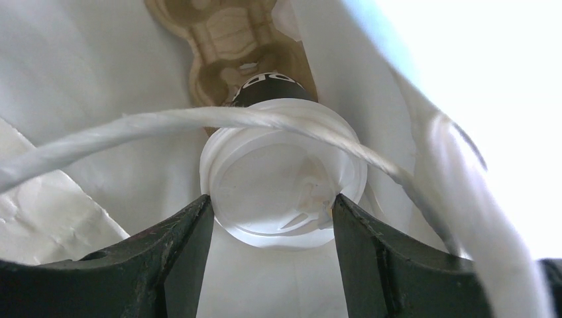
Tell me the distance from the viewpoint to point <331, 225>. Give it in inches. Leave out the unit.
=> 6
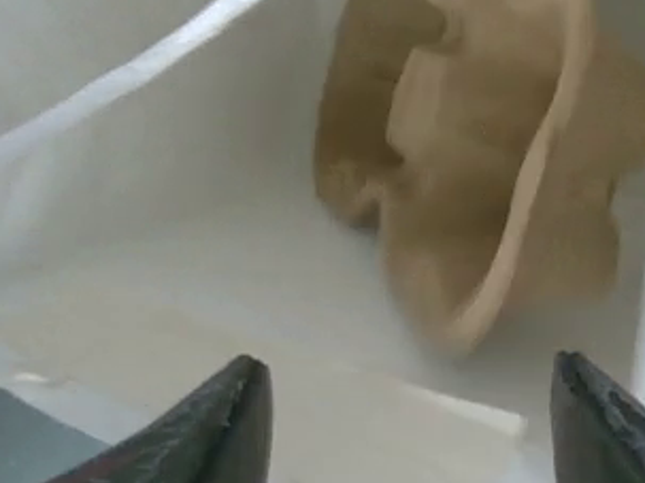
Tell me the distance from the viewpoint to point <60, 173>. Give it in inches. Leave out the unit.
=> 12
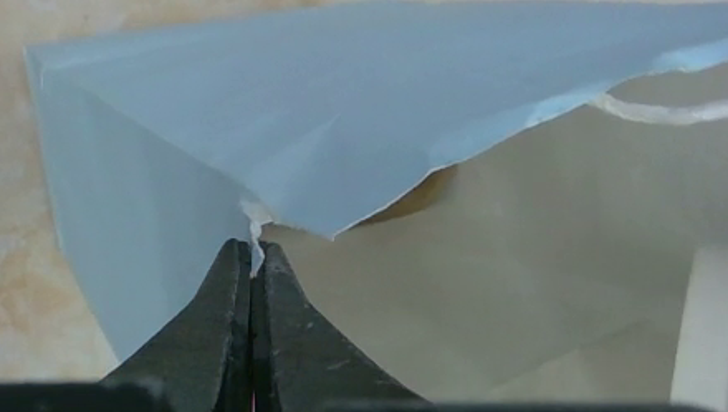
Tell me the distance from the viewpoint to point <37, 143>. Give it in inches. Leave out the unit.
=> 14
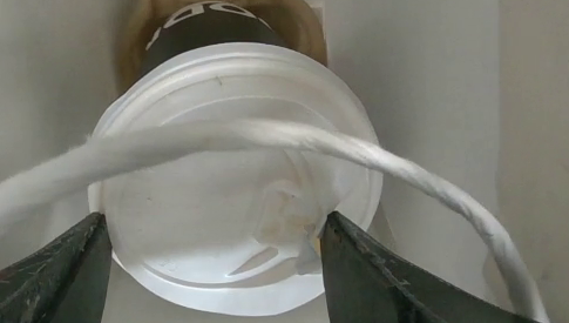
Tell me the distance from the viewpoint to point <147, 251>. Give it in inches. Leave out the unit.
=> 6
